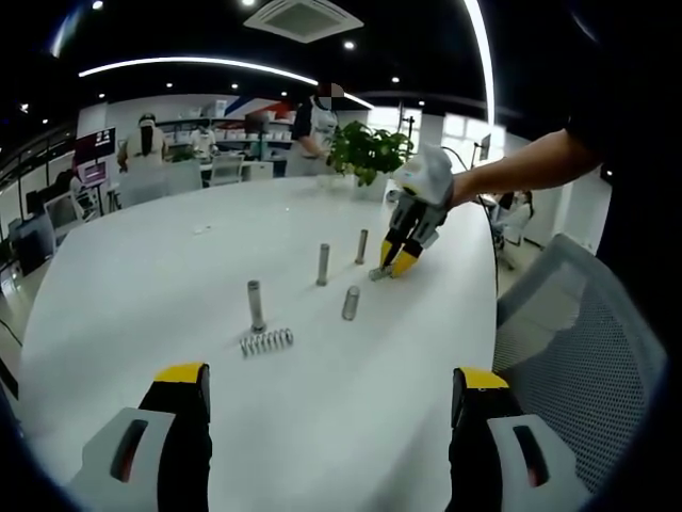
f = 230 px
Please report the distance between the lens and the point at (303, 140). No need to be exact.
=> 1327mm
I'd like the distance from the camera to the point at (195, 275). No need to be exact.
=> 288mm
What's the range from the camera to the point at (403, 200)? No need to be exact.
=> 339mm
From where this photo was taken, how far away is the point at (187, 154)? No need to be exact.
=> 2484mm
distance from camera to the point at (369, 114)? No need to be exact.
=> 4714mm
